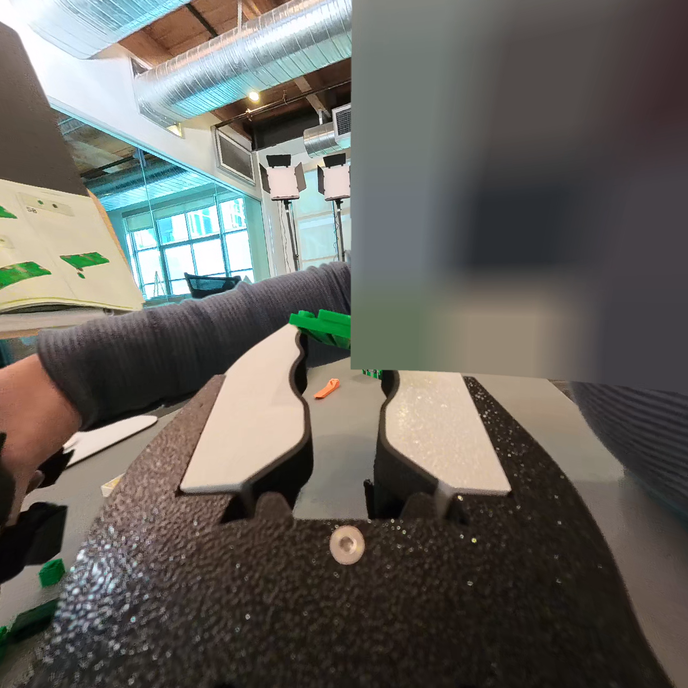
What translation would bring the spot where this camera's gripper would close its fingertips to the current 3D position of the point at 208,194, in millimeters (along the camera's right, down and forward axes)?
(-2296, -2511, 4729)

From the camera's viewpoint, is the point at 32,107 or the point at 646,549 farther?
the point at 32,107

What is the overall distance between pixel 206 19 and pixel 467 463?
13.823ft

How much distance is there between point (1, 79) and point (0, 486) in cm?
59.6

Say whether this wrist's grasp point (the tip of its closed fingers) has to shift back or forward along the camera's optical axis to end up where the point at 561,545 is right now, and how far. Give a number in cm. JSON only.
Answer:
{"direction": "back", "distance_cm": 9.1}

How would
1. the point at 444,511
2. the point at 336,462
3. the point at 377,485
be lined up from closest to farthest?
the point at 444,511 < the point at 377,485 < the point at 336,462

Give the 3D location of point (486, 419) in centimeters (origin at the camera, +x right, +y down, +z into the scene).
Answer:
(3.9, 2.1, 7.9)

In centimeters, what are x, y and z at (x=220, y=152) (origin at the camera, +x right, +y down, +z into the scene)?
(-152.8, -236.9, 356.4)

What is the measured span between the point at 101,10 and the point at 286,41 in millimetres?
1189

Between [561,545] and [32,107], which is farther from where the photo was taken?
[32,107]

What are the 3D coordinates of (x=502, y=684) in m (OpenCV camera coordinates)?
(0.020, 0.043, 0.037)

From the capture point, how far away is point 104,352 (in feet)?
0.593

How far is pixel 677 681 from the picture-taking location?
11.1 cm

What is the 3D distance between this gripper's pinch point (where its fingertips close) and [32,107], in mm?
619

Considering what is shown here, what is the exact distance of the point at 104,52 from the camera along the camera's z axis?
2398mm

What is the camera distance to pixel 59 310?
361mm

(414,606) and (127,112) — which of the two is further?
(127,112)

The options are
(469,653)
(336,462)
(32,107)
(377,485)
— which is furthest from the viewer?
(32,107)

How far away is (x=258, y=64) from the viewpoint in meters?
2.316

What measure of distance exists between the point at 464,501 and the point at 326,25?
121.21 inches

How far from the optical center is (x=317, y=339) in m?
0.129

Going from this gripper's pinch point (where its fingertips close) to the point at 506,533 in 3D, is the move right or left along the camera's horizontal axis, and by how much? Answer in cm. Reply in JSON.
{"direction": "right", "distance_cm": 3.1}

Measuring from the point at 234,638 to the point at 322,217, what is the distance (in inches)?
196.13

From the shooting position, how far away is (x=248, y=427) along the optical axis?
0.076m

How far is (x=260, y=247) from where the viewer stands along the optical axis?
4634mm

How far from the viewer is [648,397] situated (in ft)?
0.467

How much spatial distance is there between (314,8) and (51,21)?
1758 millimetres
